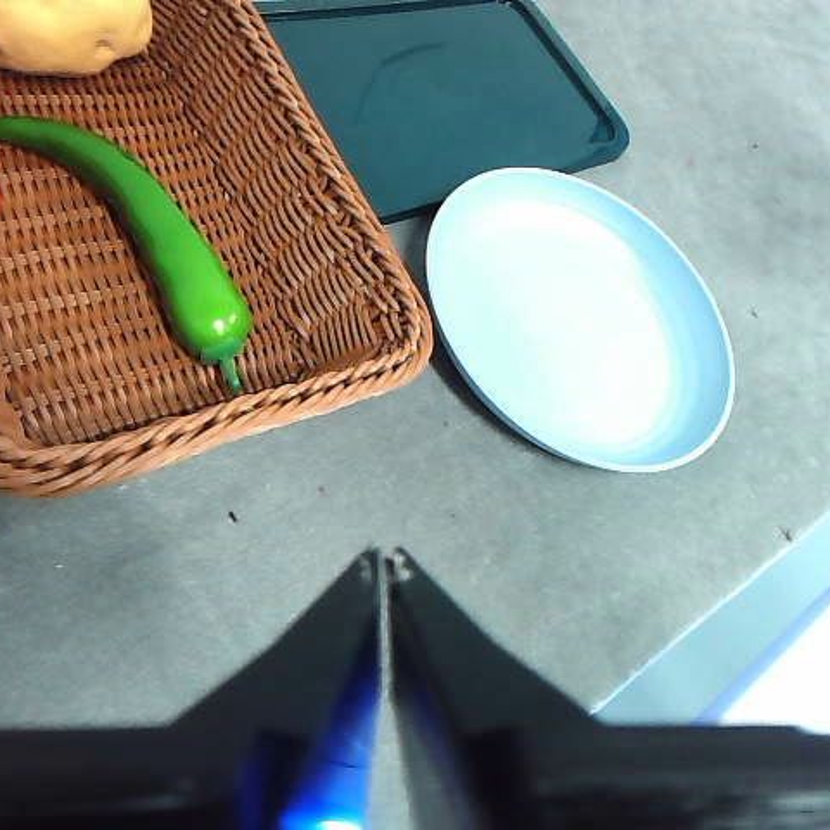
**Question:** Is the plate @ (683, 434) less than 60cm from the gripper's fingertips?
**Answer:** Yes

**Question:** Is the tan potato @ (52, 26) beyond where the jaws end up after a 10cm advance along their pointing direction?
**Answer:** Yes

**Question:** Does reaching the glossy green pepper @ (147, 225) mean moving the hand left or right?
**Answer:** Left

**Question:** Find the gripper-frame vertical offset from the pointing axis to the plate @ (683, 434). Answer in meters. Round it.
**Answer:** Down: 0.09m

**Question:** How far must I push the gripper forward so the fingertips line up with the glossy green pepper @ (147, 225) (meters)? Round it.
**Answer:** 0.23m

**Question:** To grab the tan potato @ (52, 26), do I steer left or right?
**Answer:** Left

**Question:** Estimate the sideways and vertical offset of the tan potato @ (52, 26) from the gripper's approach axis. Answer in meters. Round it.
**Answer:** Left: 0.15m / up: 0.11m

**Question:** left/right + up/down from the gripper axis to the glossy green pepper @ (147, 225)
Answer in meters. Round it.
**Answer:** Left: 0.10m / up: 0.03m

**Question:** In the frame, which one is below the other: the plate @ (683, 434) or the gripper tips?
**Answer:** The gripper tips

